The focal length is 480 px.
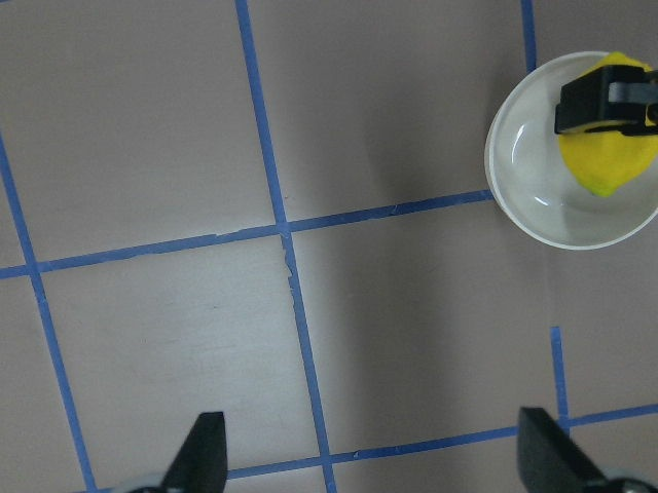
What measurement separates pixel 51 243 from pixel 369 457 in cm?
36.9

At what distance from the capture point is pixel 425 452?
479 mm

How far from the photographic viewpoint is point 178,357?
46.2cm

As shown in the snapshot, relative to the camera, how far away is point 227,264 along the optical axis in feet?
1.467

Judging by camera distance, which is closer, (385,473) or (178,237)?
(178,237)

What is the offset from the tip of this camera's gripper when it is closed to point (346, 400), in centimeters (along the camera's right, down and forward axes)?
(0.3, 9.2, 30.9)

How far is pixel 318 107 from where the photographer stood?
0.424m

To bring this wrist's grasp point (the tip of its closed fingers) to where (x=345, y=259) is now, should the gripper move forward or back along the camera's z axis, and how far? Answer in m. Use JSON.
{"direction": "forward", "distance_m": 0.286}

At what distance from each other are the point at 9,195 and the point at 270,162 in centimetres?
24.3

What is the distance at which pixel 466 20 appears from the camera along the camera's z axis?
0.413 metres

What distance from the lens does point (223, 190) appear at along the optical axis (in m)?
0.436

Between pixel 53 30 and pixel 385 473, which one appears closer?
pixel 53 30

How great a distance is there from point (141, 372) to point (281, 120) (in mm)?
276

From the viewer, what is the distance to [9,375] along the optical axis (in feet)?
1.522

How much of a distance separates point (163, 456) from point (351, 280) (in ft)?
0.853

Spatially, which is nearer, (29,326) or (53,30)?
(53,30)

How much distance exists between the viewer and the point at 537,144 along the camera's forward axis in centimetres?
42.5

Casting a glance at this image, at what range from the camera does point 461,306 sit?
45.5 centimetres

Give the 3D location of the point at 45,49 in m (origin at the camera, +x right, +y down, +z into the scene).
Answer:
(-0.251, -0.174, 0.416)

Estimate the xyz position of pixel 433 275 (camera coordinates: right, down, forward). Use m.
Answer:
(0.096, 0.026, 0.450)

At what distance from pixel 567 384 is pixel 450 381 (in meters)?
0.115

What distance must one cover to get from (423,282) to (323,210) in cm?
11.7

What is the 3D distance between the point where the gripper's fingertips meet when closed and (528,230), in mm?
265

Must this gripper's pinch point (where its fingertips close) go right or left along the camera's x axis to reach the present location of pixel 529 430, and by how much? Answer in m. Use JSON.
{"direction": "right", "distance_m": 0.044}

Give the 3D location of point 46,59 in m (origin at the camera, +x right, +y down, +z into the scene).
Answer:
(-0.251, -0.167, 0.417)
